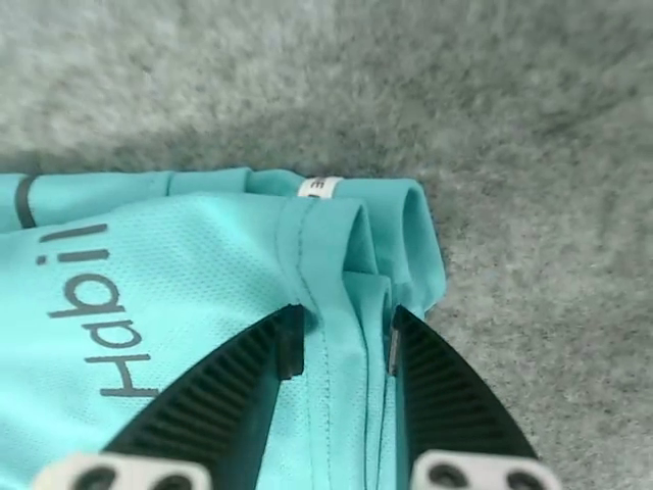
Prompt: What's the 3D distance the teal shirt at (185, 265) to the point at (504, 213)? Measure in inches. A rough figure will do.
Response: Looks like 4 inches.

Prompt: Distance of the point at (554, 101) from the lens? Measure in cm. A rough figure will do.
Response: It's 12 centimetres away.

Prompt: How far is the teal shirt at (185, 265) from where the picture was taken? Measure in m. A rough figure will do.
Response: The depth is 0.12 metres.

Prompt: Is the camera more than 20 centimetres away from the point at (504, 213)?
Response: No.

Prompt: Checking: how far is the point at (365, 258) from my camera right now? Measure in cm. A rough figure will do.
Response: Roughly 12 centimetres.

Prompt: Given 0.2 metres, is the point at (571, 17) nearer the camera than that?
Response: Yes.

